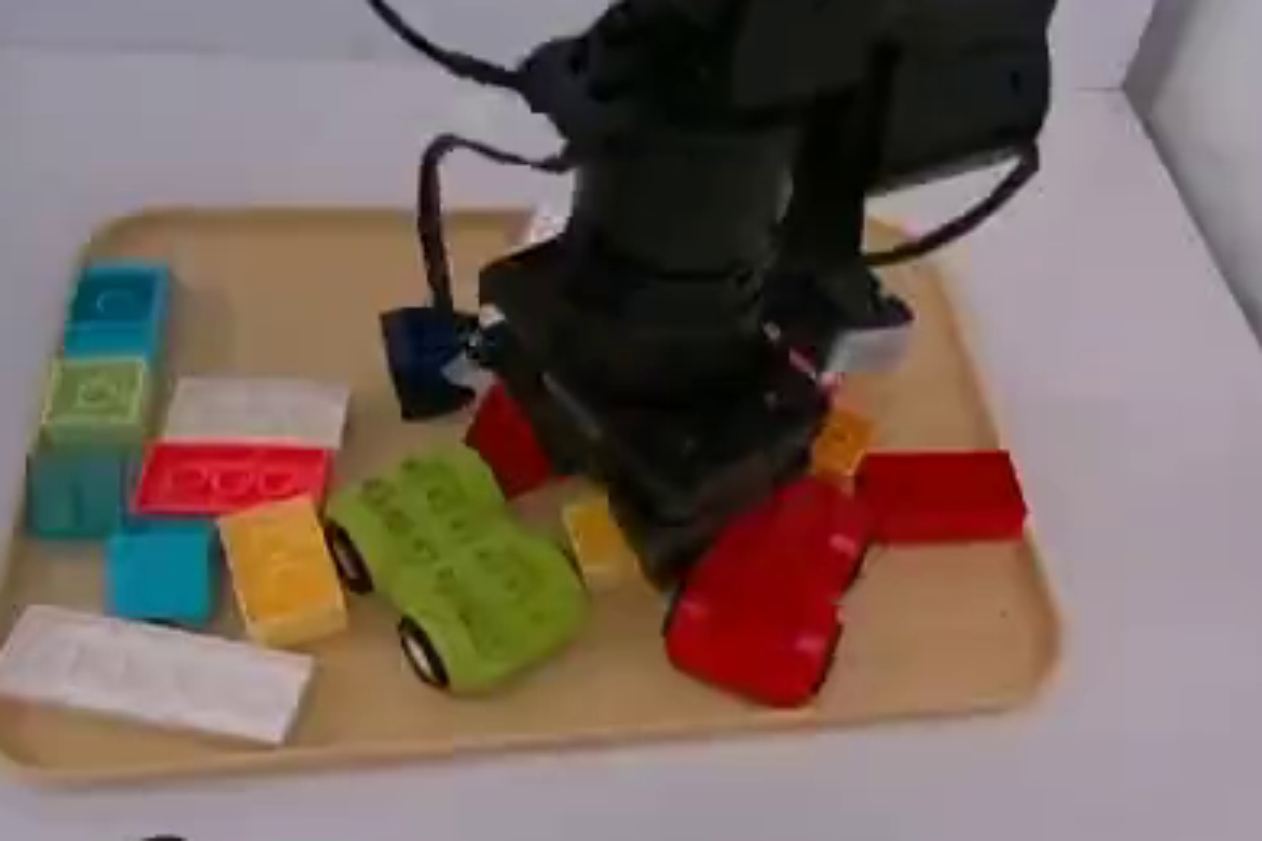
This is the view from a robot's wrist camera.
> If the arm slides the white block at 63,658 to the left in the image, does that move it toward or away from the studded yellow block at 286,587?
(A) away from
(B) toward
A
> Which side of the studded yellow block at 286,587, right or left as the camera sees it, would you poke so that it slides closer to the green car?
(A) right
(B) left
B
> Between the claim that the green car is further left than the white block at 63,658 and the claim that the white block at 63,658 is further left than the green car, which is correct, the second claim or the first claim?
(A) the first claim
(B) the second claim
B
